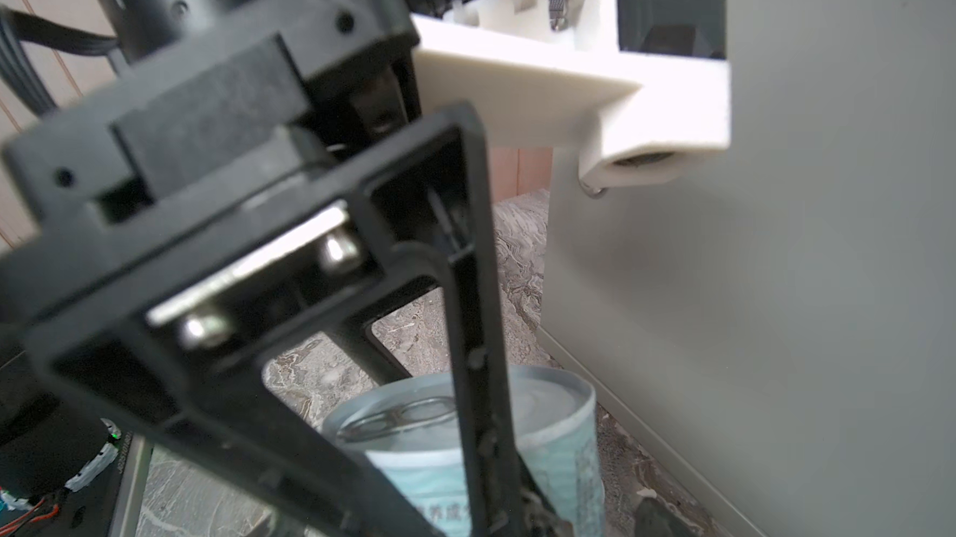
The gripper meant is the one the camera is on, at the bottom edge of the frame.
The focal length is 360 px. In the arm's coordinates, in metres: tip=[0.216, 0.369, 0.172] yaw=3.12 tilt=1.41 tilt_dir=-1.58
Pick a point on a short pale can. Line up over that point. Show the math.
Short pale can: pixel (558, 458)
Where the gripper would land: (463, 517)
Offset right in the picture ≈ 0.021 m
Offset up in the picture ≈ -0.004 m
Picture right, in the arm's axes = (cos(yaw), sin(yaw)) = (cos(3.12), sin(3.12)) = (-1.000, 0.022)
Picture up, in the arm's axes = (-sin(yaw), cos(yaw)) = (-0.022, -1.000)
Move = offset right × picture right + offset up × picture up = 0.021 × (-1.000, 0.022) + (-0.004) × (-0.022, -1.000) = (-0.021, 0.004) m
New position = tip + move = (0.216, 0.369) + (-0.021, 0.004) = (0.195, 0.373) m
Length of the move = √((-0.021)² + 0.004²) = 0.021 m
Lined up before moving (within 0.02 m)? 0.021 ≥ 0.02, so no
